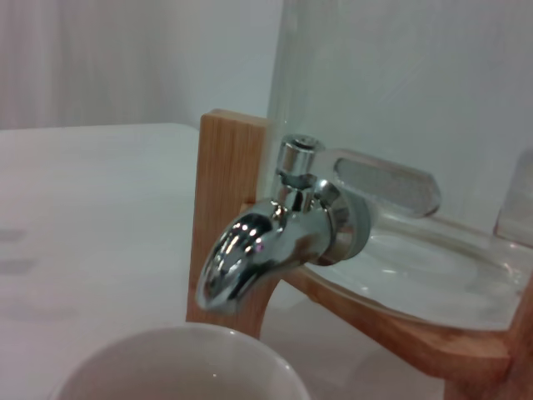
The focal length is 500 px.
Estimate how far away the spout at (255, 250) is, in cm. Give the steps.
True size: about 4.9 cm
Edge pixels: (197, 289), (322, 208)
Apparent size = sqrt((322 - 197)^2 + (289 - 208)^2) = 149 px
Depth = focal length * true size / apparent size = 500 * 4.9 / 149 = 16.4 cm
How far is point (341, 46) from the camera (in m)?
0.17
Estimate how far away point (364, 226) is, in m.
0.18
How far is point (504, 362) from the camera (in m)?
0.18
